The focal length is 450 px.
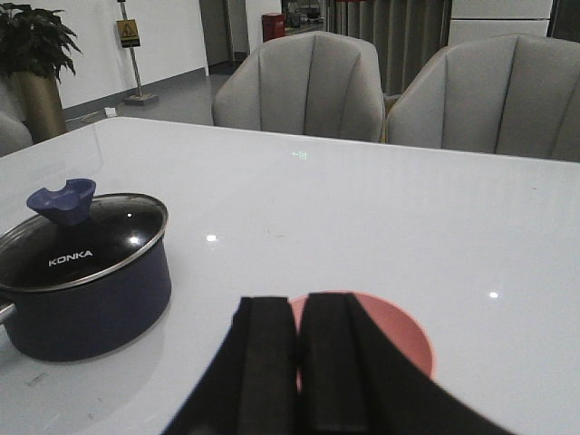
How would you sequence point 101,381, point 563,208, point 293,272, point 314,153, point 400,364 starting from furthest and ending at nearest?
point 314,153, point 563,208, point 293,272, point 101,381, point 400,364

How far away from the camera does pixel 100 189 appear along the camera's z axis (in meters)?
0.77

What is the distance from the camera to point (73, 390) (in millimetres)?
388

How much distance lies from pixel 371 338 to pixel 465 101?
3.608 feet

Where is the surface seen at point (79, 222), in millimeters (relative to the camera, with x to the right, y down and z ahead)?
(-199, 15, 430)

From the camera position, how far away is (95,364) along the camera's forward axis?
41.3 centimetres

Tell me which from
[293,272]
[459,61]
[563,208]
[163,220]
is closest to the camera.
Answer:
[163,220]

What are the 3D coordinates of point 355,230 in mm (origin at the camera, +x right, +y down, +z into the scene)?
(93, 32, 606)

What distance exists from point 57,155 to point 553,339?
0.92 m

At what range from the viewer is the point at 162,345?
42.9 centimetres

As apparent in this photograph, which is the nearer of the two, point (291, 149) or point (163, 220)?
point (163, 220)

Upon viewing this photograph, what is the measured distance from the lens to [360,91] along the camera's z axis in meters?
1.12

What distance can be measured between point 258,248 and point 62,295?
249mm

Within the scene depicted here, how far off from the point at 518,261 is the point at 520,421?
0.756 ft

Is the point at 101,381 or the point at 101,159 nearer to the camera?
the point at 101,381

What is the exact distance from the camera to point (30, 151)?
95.7cm

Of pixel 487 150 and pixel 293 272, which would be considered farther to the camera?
pixel 487 150

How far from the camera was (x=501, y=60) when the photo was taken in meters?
1.05

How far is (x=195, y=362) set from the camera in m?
0.41

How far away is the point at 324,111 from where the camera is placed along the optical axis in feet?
4.02

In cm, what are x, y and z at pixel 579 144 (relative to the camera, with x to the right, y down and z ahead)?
(60.4, -12.9, 93.0)

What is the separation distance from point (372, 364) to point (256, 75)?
1246 millimetres

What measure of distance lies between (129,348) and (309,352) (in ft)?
1.26
